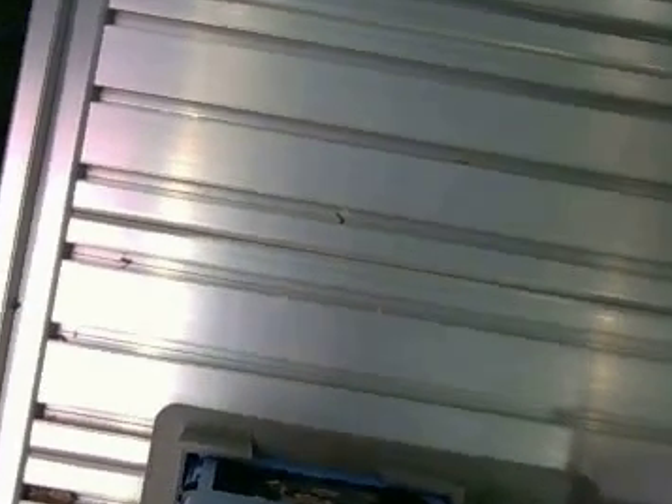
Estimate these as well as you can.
Operator: Check whether the distance from the camera to the point at [313, 459] exceeds 19 cm.
Robot: yes
Operator: What distance separates the point at [281, 31] from the camera in cm?
Robot: 38.0 cm
Operator: Depth of the point at [304, 10] from the viewer in cm?
Robot: 38.3 cm
Operator: depth from camera for the point at [526, 29]
(Unit: cm)
Robot: 39.5 cm
Operator: Give the depth of the point at [614, 454] relative to the camera. (Unit: cm)
Robot: 37.8 cm
Operator: How far into the scene is the point at [652, 40], counting from the camera in cm?
Robot: 40.2 cm
